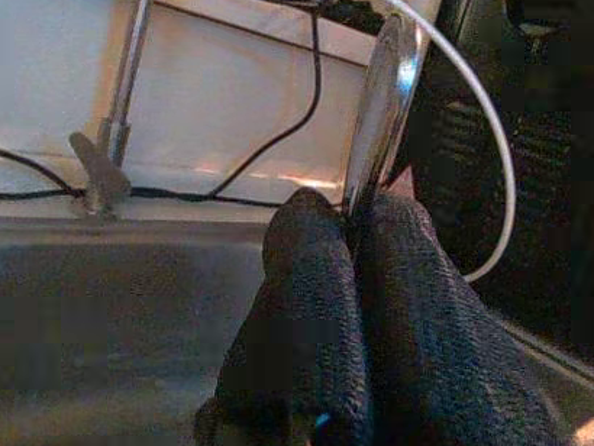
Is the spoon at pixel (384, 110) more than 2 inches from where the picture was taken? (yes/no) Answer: Yes
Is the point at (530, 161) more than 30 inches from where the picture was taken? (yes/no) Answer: No
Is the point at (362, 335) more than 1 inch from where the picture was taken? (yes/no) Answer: Yes
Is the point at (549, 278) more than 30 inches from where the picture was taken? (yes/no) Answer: No
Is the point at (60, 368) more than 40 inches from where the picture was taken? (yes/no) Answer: No
